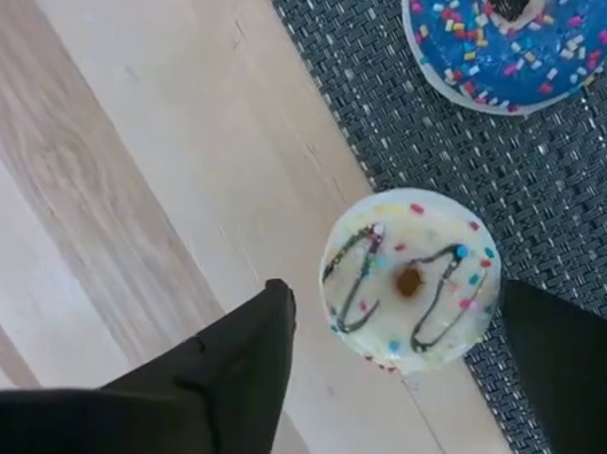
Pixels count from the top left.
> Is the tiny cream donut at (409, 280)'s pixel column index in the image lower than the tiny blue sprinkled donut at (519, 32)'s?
Yes.
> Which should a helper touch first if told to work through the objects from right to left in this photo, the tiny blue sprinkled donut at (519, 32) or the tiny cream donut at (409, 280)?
The tiny blue sprinkled donut.
